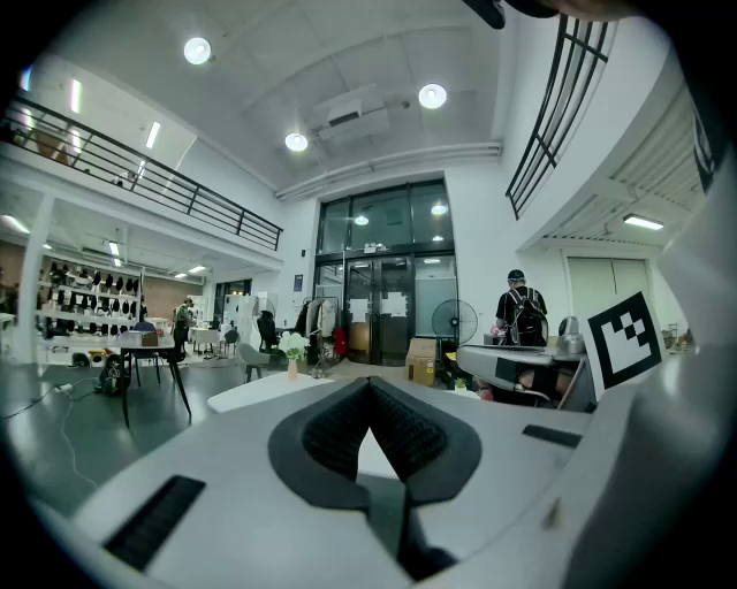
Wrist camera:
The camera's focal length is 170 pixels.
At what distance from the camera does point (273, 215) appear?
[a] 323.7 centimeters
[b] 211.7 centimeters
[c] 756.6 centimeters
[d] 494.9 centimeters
[d] 494.9 centimeters
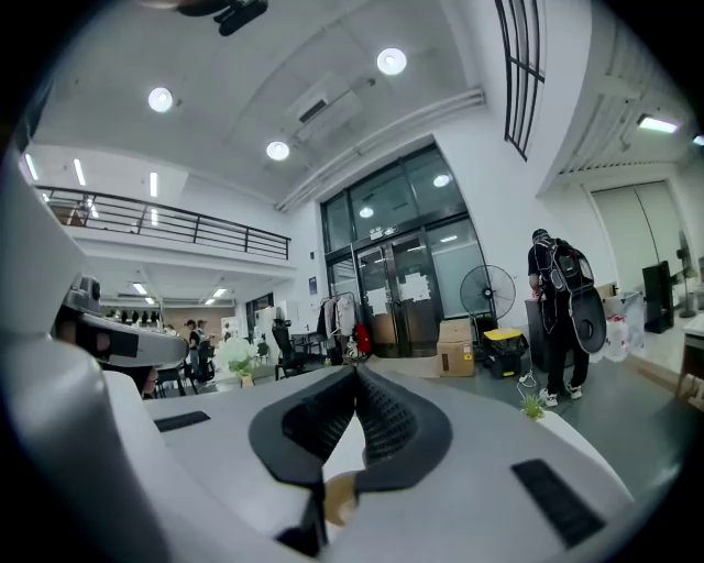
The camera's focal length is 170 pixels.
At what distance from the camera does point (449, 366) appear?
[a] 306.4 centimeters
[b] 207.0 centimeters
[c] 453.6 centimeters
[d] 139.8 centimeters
[b] 207.0 centimeters
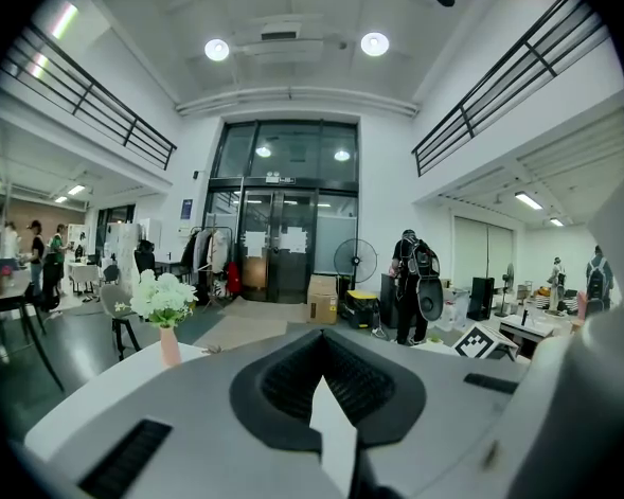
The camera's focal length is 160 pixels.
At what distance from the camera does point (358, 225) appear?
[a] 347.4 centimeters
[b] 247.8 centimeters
[a] 347.4 centimeters
